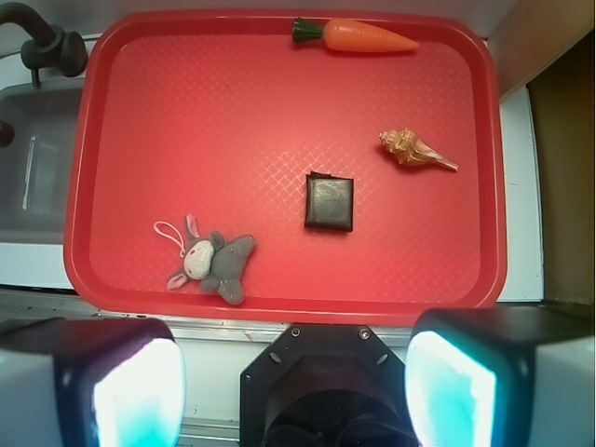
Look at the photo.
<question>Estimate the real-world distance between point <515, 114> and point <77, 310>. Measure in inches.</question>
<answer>20 inches</answer>
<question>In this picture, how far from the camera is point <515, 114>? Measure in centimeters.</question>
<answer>31 centimeters</answer>
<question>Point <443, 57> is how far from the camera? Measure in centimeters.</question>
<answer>31 centimeters</answer>
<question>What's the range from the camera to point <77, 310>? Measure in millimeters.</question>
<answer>304 millimeters</answer>
